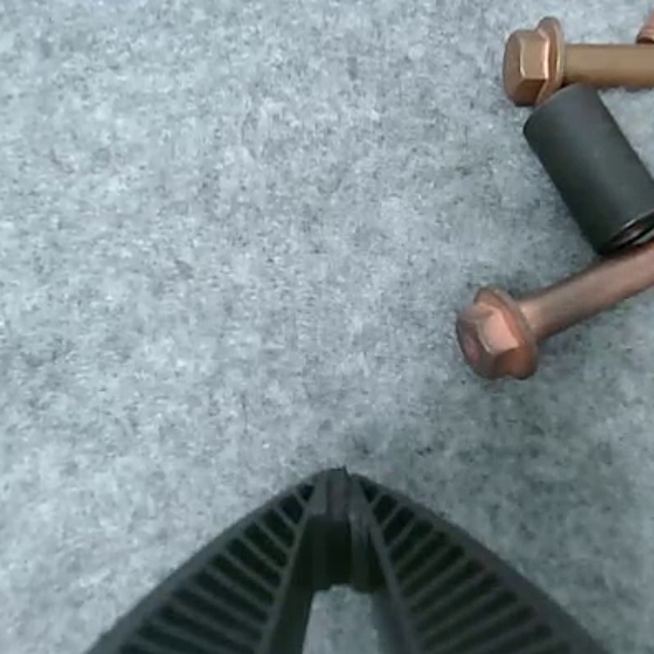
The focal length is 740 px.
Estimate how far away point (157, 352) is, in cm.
16.1
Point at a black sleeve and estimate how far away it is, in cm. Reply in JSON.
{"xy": [597, 165], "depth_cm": 15.9}
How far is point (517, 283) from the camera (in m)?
0.167
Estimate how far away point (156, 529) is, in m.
0.150
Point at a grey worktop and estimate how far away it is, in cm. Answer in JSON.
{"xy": [99, 217], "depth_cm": 16.9}
